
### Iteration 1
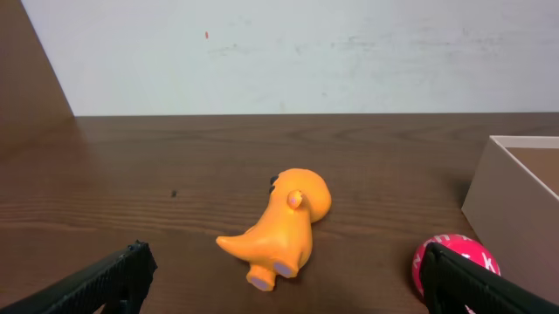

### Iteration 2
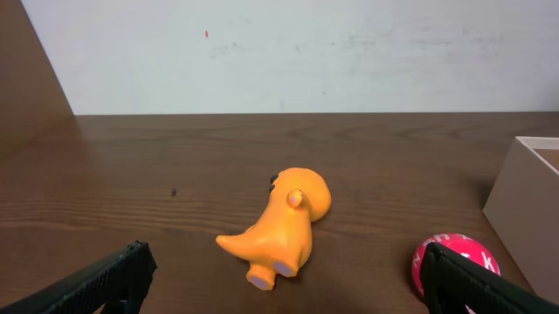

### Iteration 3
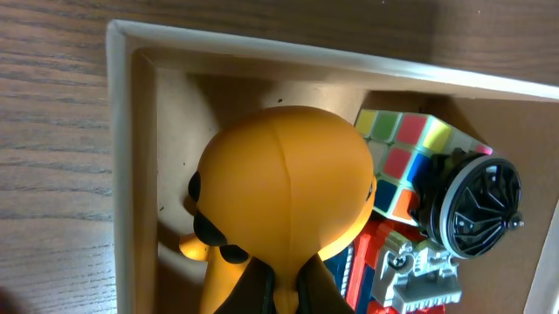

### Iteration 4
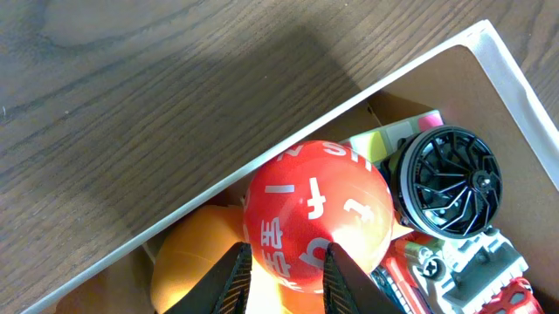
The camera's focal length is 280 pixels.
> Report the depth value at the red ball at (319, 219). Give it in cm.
9.6 cm
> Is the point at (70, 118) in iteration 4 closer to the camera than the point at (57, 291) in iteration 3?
no
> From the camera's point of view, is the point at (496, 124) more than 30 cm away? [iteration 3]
no
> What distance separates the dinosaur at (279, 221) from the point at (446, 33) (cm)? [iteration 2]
47.4 cm
